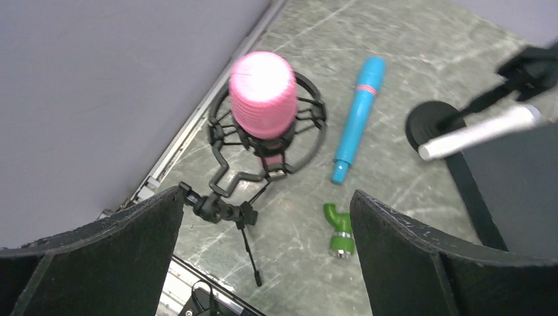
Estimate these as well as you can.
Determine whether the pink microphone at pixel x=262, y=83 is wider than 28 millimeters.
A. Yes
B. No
A
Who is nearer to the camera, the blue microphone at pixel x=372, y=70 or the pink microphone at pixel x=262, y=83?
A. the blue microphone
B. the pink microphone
B
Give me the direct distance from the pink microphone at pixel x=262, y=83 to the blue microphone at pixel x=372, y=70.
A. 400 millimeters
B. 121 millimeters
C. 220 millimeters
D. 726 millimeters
A
